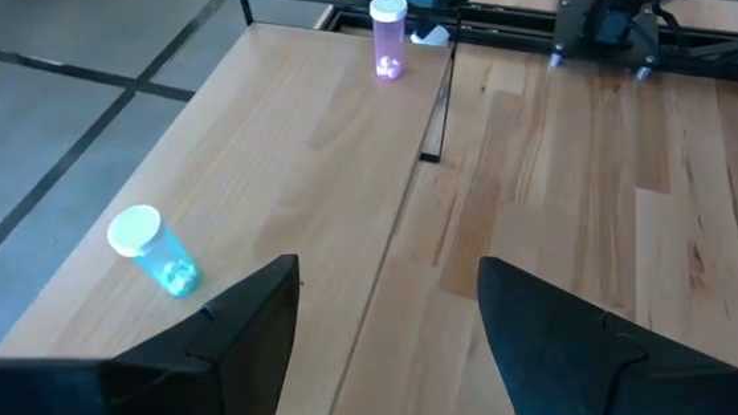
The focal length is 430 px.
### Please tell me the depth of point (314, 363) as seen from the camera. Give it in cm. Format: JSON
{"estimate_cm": 22.7}

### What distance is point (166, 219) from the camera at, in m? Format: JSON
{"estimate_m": 0.285}

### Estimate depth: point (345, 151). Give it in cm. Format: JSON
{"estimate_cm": 30.9}

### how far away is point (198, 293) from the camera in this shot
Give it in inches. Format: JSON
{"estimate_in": 10.0}

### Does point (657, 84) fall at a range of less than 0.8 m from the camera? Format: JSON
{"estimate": true}

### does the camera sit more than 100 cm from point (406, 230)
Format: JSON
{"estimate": false}

